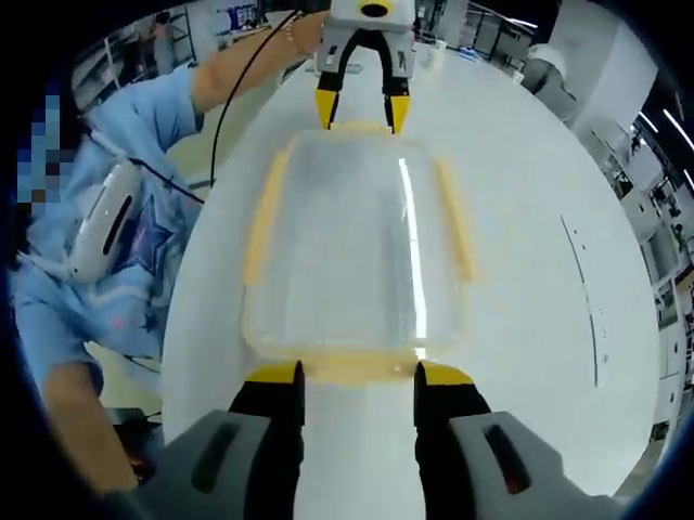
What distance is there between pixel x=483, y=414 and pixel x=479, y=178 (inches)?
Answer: 13.5 inches.
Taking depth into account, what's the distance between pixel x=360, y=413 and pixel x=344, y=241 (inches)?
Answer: 6.5 inches.
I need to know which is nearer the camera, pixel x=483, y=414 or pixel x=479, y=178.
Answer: Pixel x=483, y=414.
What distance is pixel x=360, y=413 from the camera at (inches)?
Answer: 6.6 inches.
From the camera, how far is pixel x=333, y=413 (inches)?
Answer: 6.5 inches.
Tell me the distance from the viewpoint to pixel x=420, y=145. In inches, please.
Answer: 12.7 inches.
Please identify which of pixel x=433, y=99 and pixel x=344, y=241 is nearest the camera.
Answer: Pixel x=344, y=241.
